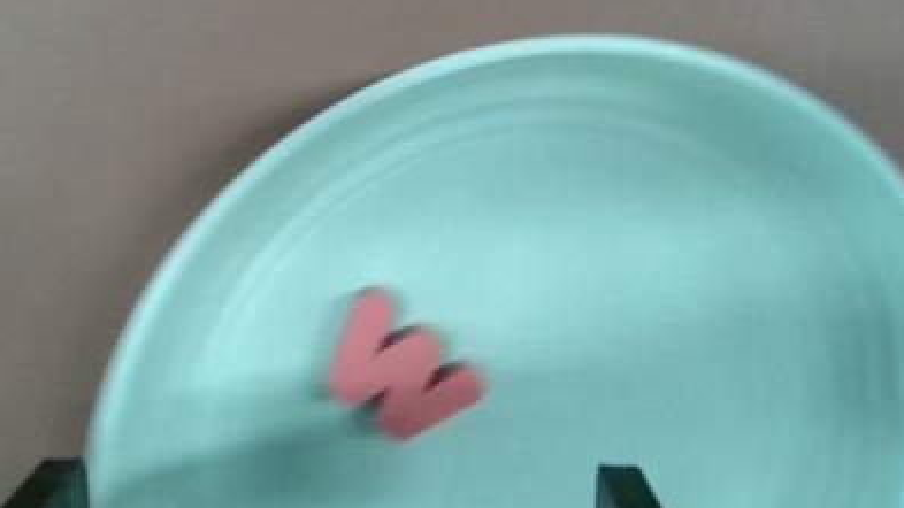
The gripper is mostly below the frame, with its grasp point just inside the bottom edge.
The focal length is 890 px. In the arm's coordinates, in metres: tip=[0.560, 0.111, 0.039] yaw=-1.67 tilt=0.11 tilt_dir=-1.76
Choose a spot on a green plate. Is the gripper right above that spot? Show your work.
Green plate: pixel (691, 281)
Spot straight below the gripper: (340, 409)
Offset right in the image ≈ 0.082 m
Offset up in the image ≈ 0.026 m
Image right, in the arm's axes = (cos(yaw), sin(yaw)) = (cos(-1.67), sin(-1.67)) = (-0.099, -0.995)
Image up, in the arm's axes = (-sin(yaw), cos(yaw)) = (0.995, -0.099)
Move = offset right × image right + offset up × image up = 0.082 × (-0.099, -0.995) + 0.026 × (0.995, -0.099) = (0.018, -0.084) m
Goal = tip + move = (0.560, 0.111) + (0.018, -0.084) = (0.578, 0.027) m
Distance to move = √(0.018² + (-0.084)²) = 0.086 m
Lined up (within 0.02 m)? 0.086 ≥ 0.02, so no
